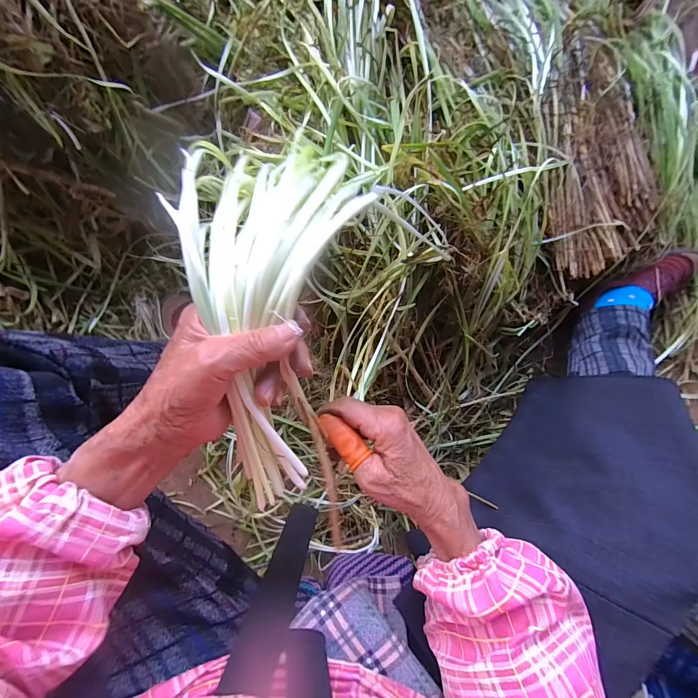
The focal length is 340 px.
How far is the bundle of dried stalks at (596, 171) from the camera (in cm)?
47.4
